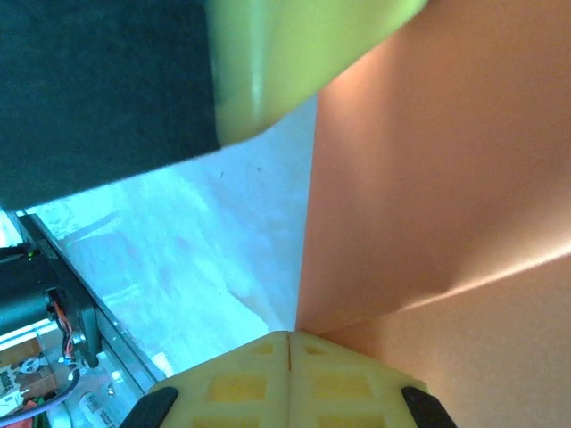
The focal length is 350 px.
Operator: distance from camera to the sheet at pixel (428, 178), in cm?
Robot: 5.9
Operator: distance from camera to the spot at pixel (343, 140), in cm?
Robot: 6.9
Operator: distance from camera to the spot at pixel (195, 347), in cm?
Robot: 14.6
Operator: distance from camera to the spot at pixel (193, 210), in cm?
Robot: 11.8
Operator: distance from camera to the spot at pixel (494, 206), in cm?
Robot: 5.3
